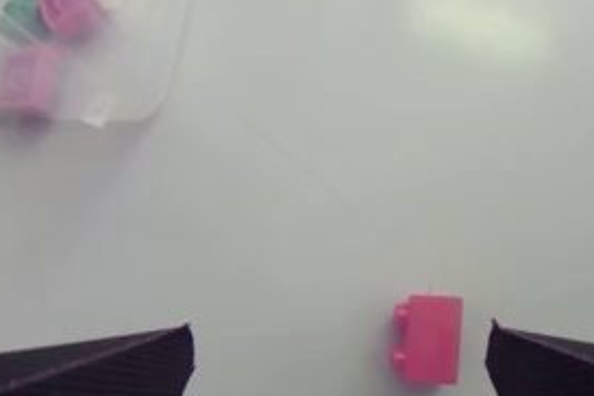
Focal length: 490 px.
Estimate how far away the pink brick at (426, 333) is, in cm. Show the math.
Physical size: about 3.1 cm
Endpoints: (424, 384), (429, 297)
Apparent size = sqrt((429 - 424)^2 + (384 - 297)^2) = 87 px
Distance from the camera = focal length * physical size / apparent size = 490 * 3.1 / 87 = 17.5 cm
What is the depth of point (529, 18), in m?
0.226
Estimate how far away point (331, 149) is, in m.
0.218
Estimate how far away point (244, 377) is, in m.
0.199
